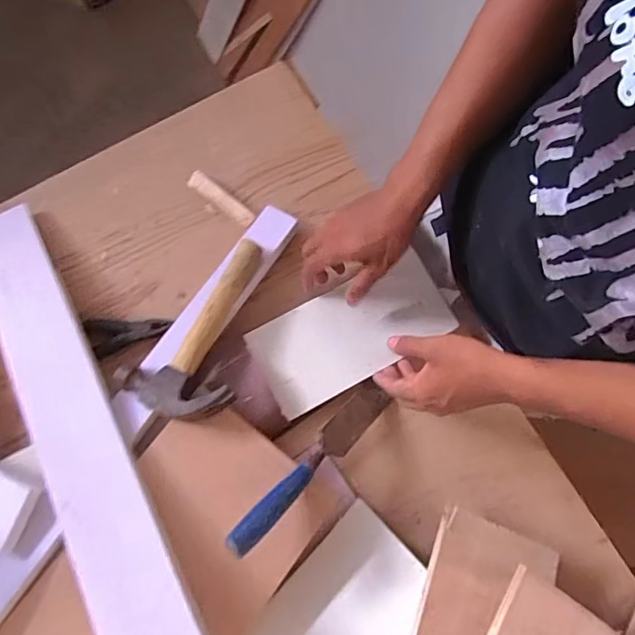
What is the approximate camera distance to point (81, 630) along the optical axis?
51.4cm

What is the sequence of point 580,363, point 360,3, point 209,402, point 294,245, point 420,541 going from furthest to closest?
point 360,3 → point 294,245 → point 420,541 → point 209,402 → point 580,363

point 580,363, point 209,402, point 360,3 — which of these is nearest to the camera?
point 580,363

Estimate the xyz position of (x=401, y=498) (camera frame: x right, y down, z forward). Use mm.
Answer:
(95, 203, 593)

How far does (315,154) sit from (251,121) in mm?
102

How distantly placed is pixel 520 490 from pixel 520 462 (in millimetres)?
30

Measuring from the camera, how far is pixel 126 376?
21.33 inches

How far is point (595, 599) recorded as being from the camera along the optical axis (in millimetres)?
580

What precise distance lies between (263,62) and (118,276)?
3.225 feet

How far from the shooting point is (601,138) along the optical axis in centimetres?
28.9

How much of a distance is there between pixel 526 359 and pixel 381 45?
3.773ft

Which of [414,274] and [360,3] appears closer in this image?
[414,274]

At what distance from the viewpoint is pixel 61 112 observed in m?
1.401

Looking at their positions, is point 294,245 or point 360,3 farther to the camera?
point 360,3

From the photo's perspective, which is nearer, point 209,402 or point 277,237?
point 209,402

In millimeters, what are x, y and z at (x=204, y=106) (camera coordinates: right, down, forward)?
(-157, -293, 654)

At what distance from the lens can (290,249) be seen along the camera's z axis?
25.05 inches

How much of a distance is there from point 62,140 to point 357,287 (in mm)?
1303

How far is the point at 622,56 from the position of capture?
256 millimetres

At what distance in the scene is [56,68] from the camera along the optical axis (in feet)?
4.538

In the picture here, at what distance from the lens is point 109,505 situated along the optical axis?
1.630ft

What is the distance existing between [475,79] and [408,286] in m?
0.253

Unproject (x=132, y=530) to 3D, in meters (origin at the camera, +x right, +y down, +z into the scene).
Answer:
(-0.176, 0.198, 0.489)
